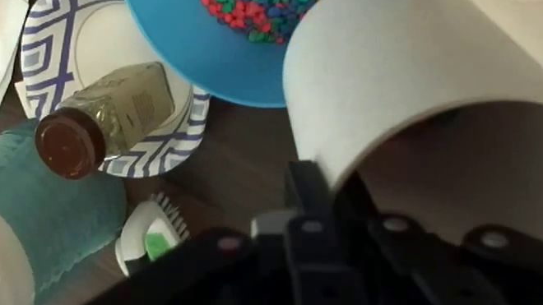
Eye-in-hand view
Roughly how far is the spot at pixel (72, 60) from the spot at pixel (233, 188) in the actual scene (centimeters)?
Answer:
16.0
Compared with the spot at pixel (107, 304), is the spot at pixel (322, 223) closer to the camera? Return a boolean.
Answer:
False
Is the spot at pixel (482, 72) or the spot at pixel (313, 135) the nearer one?
Answer:
spot at pixel (482, 72)
Which of the spot at pixel (233, 188) and the spot at pixel (483, 248) is at the front, depth-wise?
Answer:
spot at pixel (483, 248)
